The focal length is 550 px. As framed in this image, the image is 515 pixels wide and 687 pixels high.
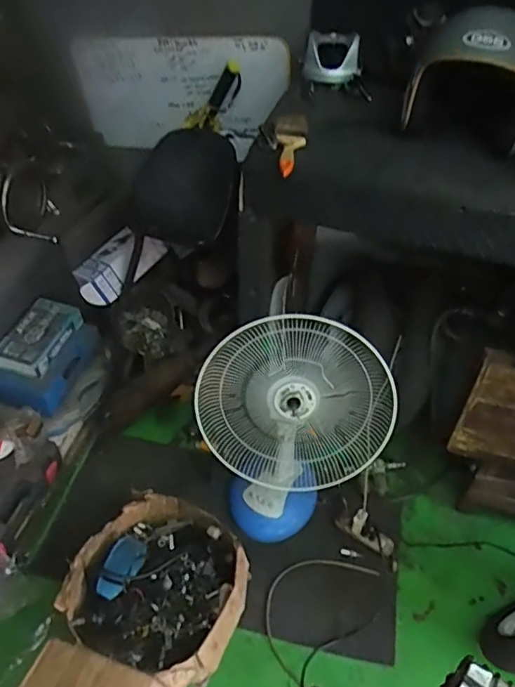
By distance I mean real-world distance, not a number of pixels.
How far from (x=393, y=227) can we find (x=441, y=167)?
0.519ft

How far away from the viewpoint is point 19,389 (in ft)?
4.762

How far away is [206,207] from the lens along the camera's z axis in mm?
1566

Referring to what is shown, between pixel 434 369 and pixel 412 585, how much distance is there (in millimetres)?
548

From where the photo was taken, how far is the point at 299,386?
4.107ft

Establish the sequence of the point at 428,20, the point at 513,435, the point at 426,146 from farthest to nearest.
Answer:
the point at 513,435, the point at 428,20, the point at 426,146

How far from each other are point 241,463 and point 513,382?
0.677 metres

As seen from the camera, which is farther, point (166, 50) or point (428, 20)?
point (166, 50)

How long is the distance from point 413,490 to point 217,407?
2.229ft

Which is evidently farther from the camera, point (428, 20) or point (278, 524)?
point (278, 524)

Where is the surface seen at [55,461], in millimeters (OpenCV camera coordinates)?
(-512, 297, 1380)

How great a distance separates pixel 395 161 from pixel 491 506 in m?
0.968

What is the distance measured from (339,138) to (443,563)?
3.598ft

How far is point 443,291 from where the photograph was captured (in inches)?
52.52

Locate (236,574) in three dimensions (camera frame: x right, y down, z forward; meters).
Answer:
(-0.045, 0.506, 1.194)

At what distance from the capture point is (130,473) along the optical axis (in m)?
1.652

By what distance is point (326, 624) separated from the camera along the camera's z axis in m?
1.322

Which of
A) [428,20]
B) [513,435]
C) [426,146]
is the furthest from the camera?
[513,435]

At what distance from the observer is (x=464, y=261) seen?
128.7 cm

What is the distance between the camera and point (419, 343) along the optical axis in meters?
1.418

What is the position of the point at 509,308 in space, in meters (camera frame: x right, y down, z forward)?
(0.610, -0.084, 1.323)

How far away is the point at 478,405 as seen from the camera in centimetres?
126.6

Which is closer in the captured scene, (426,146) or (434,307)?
(426,146)
